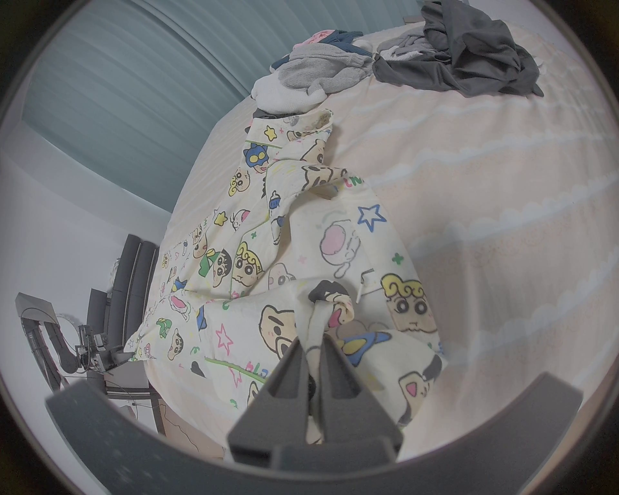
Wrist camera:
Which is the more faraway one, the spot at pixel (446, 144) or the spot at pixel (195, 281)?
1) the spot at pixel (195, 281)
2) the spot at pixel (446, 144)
1
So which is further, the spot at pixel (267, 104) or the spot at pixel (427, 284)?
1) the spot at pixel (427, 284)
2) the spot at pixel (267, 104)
2
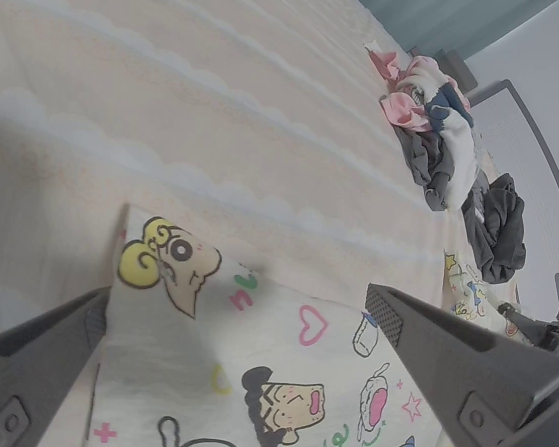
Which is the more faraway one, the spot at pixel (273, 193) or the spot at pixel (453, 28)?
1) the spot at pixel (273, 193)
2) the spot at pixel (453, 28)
2
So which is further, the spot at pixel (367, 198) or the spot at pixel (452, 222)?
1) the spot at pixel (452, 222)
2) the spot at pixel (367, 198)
1
